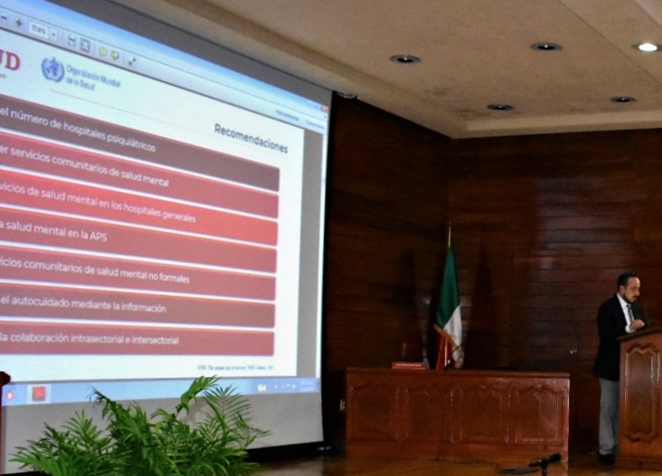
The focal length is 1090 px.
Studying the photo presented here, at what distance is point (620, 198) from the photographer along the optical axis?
938cm

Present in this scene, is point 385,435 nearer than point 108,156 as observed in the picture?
No

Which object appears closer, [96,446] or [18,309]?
[96,446]

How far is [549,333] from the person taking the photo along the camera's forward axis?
375 inches

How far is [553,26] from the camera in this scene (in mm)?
6744

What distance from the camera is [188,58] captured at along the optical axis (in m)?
6.67

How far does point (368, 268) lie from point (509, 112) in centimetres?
183

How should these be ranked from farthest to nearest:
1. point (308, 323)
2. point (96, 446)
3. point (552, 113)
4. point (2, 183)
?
point (552, 113), point (308, 323), point (2, 183), point (96, 446)

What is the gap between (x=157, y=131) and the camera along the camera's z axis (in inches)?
252

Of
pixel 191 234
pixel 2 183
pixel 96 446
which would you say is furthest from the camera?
pixel 191 234

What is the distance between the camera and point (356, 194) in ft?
28.2

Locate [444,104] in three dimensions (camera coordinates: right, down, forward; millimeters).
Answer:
(923, -1086, 8894)

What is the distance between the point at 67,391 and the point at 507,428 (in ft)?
11.2

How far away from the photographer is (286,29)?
694 cm

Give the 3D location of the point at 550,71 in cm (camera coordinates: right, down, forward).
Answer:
(157, -119, 782)

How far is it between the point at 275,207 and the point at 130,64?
5.43ft

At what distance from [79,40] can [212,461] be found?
425cm

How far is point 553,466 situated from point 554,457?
9.12ft

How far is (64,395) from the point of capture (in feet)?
18.9

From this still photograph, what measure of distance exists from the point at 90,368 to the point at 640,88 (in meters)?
4.70

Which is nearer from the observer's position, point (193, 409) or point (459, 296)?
point (193, 409)

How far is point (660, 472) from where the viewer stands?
718cm

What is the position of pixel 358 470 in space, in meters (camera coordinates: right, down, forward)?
(0.18, 1.50, 7.08)
